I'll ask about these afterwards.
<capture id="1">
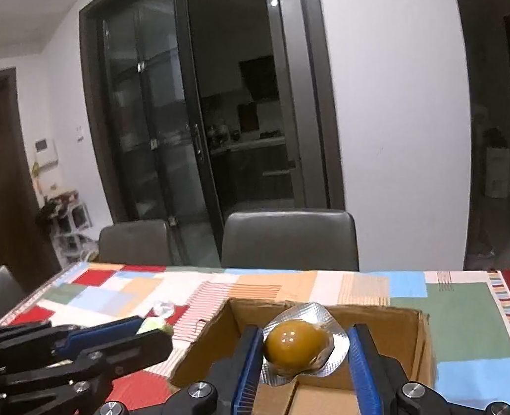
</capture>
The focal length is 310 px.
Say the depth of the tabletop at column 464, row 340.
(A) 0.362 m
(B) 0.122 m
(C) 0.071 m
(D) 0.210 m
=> A
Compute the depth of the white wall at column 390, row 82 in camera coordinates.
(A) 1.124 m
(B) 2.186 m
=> A
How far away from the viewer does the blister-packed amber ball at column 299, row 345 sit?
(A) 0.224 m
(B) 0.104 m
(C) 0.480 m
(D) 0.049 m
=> B
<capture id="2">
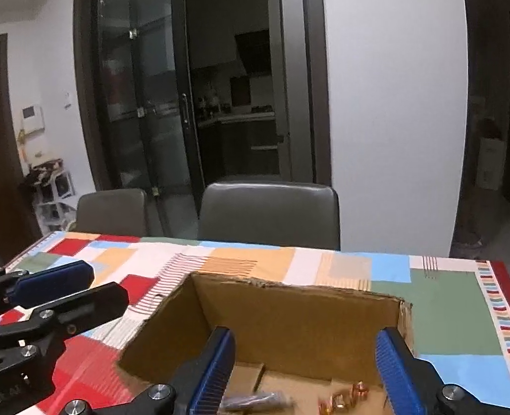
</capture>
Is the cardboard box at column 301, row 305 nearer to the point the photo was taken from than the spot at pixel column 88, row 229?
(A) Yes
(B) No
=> A
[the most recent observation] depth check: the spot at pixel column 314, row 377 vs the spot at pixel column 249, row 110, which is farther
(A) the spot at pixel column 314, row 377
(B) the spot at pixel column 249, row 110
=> B
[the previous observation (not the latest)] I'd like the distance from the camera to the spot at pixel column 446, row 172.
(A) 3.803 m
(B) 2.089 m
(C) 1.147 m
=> C
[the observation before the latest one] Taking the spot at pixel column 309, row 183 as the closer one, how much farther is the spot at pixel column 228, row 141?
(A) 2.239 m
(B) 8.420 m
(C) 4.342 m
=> A
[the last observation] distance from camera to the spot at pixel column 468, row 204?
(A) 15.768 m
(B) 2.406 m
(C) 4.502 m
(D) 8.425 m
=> B
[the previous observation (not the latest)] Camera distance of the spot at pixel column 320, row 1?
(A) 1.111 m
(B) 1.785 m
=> A
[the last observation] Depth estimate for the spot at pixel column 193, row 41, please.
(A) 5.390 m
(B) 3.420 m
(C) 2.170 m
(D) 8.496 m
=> B
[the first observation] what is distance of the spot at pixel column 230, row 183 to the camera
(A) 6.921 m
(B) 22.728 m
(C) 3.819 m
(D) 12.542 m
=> C
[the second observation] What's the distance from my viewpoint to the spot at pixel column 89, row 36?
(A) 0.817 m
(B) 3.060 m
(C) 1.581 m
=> C
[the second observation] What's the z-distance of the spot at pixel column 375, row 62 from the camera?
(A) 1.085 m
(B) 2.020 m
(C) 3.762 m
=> A
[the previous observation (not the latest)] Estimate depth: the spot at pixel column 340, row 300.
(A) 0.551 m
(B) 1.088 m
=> A
